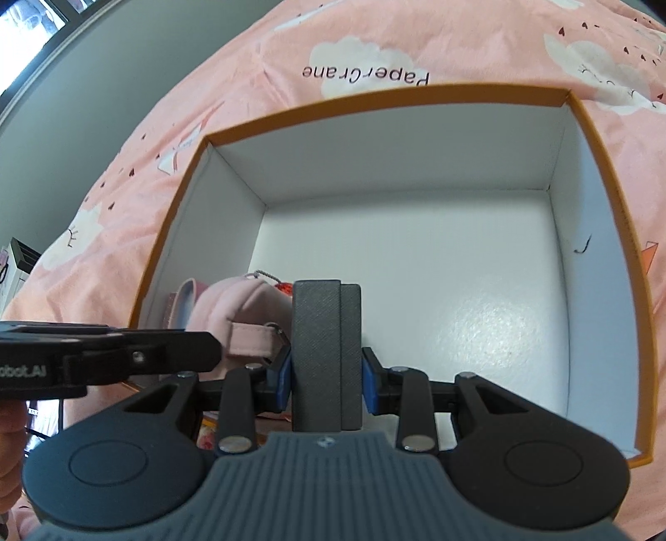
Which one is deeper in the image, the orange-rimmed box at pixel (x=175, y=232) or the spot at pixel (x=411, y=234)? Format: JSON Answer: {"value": "spot at pixel (x=411, y=234)"}
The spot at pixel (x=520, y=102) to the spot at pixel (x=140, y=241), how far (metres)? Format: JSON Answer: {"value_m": 0.343}
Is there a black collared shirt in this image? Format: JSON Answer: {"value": false}
